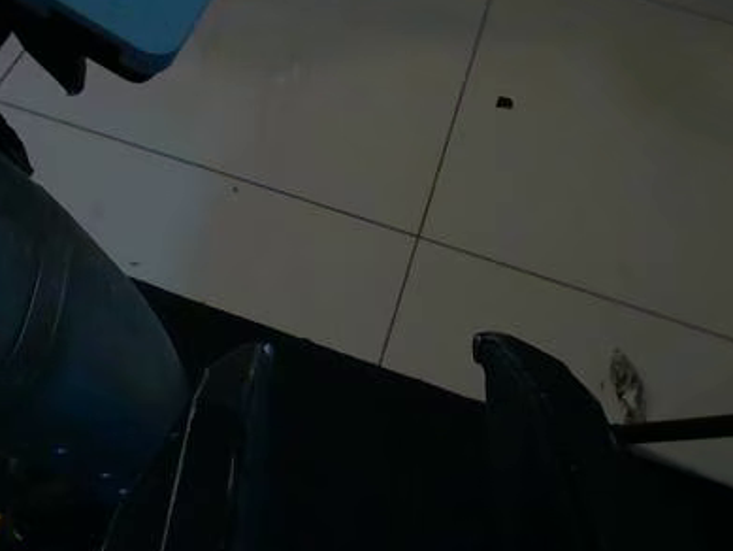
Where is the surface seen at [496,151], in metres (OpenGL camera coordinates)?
(0.174, 0.169, -1.042)

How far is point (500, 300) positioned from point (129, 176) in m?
0.488

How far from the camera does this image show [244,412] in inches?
3.44

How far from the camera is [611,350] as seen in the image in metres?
0.924

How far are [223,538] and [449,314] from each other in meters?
0.851

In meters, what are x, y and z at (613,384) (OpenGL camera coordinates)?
(0.284, -0.125, -0.905)

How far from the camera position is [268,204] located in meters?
0.947

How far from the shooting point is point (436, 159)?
3.345 ft

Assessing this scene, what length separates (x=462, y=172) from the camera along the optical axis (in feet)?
3.334

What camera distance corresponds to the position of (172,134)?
0.977 m

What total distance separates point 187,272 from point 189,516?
0.835 meters

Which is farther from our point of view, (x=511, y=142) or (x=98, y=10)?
(x=511, y=142)

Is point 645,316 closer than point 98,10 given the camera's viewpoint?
No

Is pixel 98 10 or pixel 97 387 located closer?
pixel 98 10

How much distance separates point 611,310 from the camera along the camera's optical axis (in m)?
0.950

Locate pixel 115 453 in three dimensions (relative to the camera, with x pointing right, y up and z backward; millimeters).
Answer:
(-103, -73, -306)

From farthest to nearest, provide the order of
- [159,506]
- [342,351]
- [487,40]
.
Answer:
[487,40], [342,351], [159,506]

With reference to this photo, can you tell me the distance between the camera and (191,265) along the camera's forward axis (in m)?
0.891

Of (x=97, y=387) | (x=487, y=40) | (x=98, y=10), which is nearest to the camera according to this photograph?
(x=98, y=10)

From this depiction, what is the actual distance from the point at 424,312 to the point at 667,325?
0.990 feet

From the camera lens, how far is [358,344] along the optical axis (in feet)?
2.874

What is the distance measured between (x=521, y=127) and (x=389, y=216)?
0.818 feet

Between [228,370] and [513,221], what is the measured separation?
92.0cm
